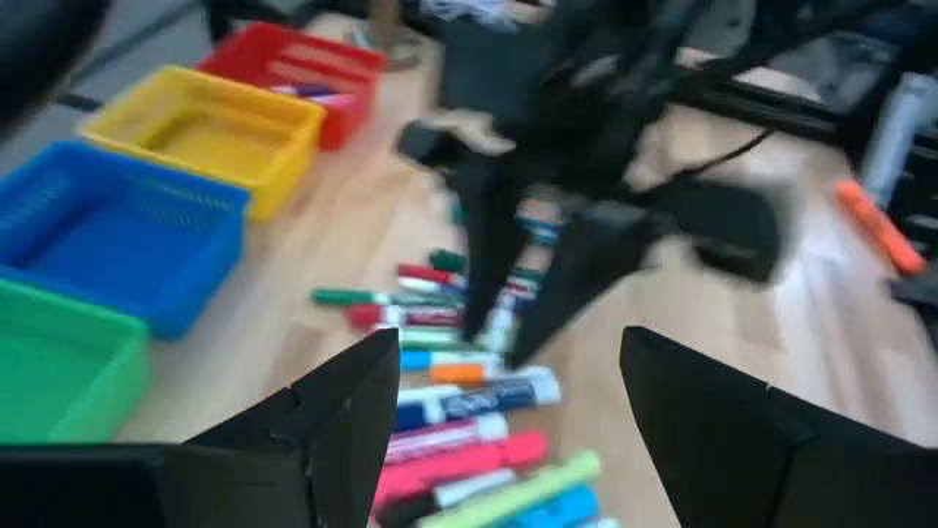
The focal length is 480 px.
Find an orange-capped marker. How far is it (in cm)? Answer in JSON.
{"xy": [865, 211], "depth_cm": 51.9}
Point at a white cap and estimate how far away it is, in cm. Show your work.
Location: (455, 492)
Edge pixels: (435, 500), (513, 470)
Size in pixels = sqrt((513 - 435)^2 + (500 - 470)^2) = 84 px
Actual size: about 5.1 cm
Depth = focal length * actual size / size in pixels = 480 * 5.1 / 84 = 29.1 cm
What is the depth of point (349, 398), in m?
0.073
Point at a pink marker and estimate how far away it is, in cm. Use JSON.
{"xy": [441, 439], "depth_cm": 29.3}
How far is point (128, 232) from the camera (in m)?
0.372
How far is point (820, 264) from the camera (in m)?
0.472
